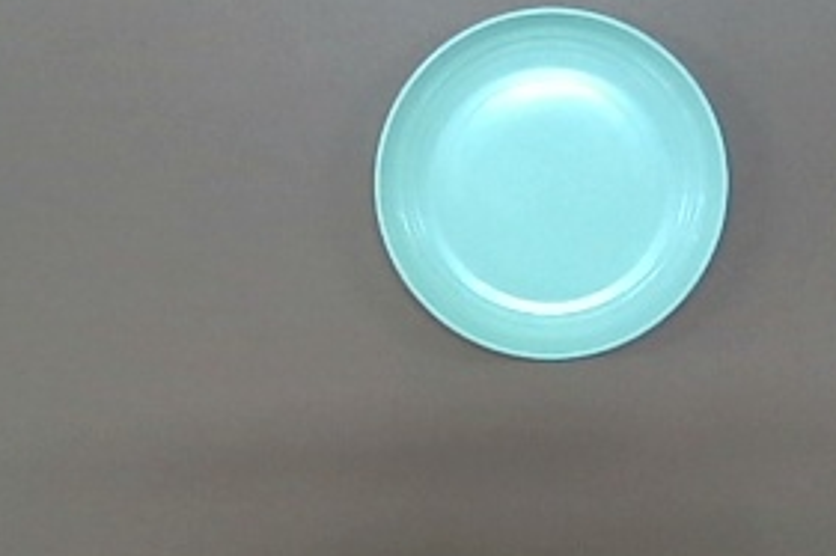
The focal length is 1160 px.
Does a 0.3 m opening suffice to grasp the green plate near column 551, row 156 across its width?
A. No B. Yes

B. Yes

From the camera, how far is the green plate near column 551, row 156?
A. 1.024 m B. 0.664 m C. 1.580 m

B. 0.664 m

